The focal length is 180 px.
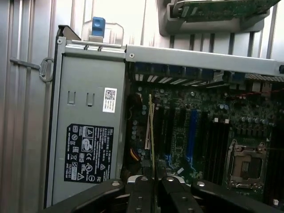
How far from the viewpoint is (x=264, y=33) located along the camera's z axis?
34.6 cm

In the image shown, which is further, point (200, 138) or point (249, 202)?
point (200, 138)

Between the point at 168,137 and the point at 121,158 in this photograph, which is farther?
the point at 168,137

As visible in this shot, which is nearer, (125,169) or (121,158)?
(121,158)

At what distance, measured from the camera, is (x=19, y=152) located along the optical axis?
346mm

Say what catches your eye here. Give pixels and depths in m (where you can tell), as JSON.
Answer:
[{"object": "power supply", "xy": [88, 133], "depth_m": 0.186}, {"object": "ram", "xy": [152, 133]}]

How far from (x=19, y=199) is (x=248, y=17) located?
22.21 inches

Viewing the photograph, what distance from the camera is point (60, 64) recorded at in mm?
179

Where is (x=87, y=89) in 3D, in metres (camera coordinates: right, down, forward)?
(-0.057, -0.020, 0.183)

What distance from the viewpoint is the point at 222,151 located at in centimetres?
33.5

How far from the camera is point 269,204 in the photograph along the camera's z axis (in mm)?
333

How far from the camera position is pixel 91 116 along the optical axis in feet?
0.608

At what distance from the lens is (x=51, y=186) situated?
18.7 cm

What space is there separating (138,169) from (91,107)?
0.138m

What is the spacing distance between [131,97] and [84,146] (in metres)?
0.107

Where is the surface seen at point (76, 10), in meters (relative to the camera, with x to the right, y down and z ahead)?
(-0.125, -0.190, 0.334)

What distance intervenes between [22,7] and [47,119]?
22.0 centimetres

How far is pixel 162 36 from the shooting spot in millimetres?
342
